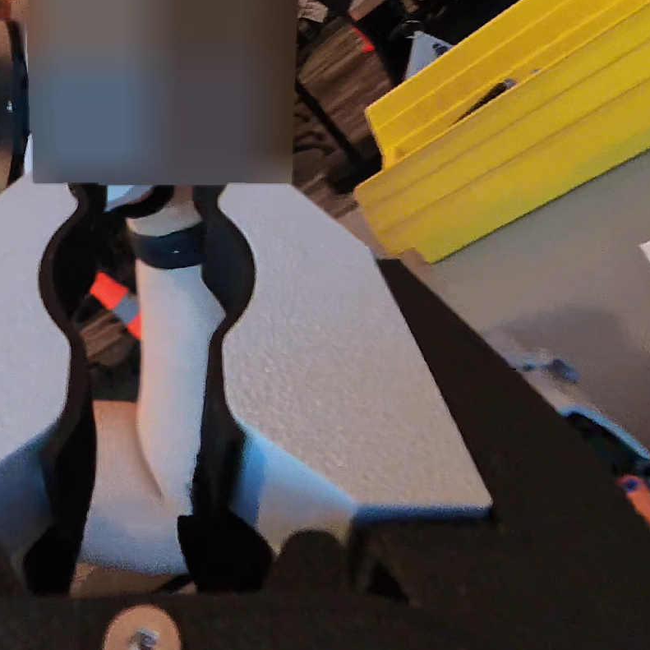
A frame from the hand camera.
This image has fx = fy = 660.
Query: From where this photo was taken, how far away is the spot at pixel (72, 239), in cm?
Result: 9.5 cm.
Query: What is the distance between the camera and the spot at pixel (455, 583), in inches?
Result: 2.7 in.
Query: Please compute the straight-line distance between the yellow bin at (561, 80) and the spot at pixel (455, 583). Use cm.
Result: 51.5 cm.
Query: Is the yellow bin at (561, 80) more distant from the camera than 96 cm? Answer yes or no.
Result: No.
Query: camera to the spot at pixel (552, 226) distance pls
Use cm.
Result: 55.8 cm.
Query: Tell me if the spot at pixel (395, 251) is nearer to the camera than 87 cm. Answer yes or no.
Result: Yes.
